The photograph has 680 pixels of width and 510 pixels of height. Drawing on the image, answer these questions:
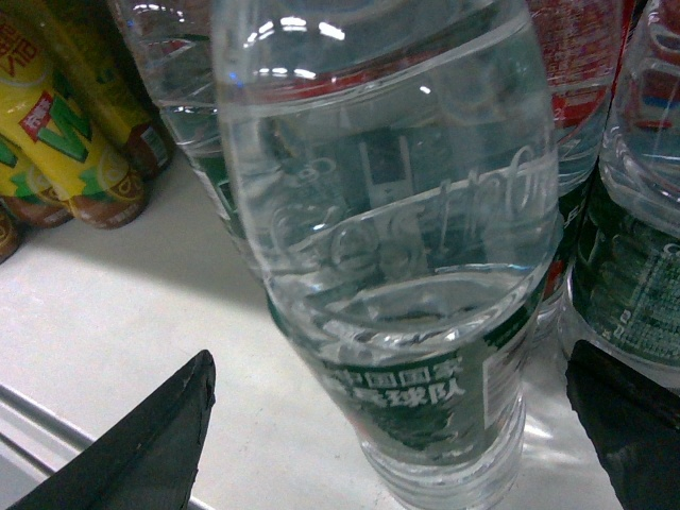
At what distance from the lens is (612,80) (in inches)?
4.25

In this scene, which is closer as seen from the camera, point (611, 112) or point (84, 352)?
point (611, 112)

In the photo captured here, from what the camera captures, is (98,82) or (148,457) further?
(98,82)

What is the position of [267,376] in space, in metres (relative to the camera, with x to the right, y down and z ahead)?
(-0.046, 0.064, 0.242)

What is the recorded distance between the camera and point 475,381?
77 mm

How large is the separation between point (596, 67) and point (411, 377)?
0.093 meters

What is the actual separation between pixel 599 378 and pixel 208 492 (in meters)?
0.188

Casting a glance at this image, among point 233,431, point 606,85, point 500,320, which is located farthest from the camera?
point 233,431

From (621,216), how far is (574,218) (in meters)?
0.022

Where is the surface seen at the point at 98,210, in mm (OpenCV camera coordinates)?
(-212, -45, 361)

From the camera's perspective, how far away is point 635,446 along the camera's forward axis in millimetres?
79

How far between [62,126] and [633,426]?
0.380 metres

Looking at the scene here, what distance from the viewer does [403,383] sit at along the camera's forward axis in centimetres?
7.2

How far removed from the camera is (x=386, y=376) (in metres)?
0.071

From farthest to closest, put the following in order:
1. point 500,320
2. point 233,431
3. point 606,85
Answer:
point 233,431 → point 606,85 → point 500,320

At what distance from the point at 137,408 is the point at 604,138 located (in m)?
0.131

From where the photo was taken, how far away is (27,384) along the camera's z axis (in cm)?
28.2

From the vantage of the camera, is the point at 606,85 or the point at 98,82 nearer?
the point at 606,85

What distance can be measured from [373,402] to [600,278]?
0.320 ft

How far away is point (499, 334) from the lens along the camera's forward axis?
0.238ft

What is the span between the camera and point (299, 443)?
0.692ft

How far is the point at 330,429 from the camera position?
0.212 meters

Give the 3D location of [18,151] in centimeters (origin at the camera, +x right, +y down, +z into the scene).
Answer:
(-27.8, -9.5, 35.8)
